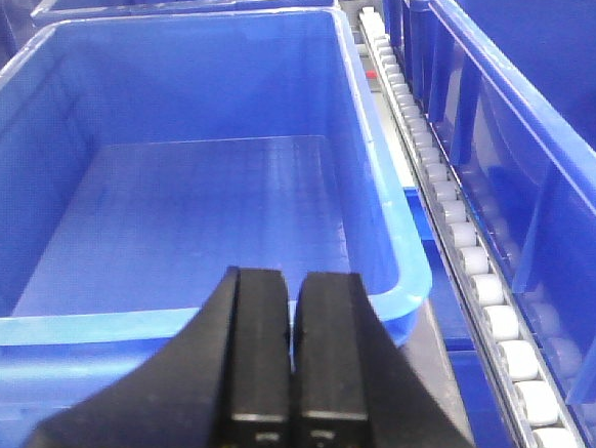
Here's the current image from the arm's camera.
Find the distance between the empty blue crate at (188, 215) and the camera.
0.520 m
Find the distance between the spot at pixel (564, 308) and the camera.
0.362 m
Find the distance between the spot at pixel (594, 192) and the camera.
0.293 m
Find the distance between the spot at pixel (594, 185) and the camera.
0.295 m
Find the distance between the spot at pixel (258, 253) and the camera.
0.477 m
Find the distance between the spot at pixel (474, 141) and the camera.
0.513 m
